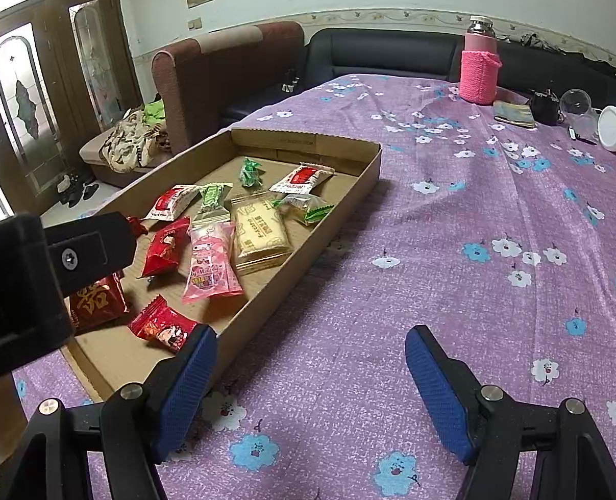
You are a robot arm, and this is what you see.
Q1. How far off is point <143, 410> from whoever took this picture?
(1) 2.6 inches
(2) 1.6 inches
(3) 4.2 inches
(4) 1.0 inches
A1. 1

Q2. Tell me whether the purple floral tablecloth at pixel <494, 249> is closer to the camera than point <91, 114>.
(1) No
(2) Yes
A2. 2

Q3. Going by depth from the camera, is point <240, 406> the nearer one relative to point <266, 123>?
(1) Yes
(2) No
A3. 1

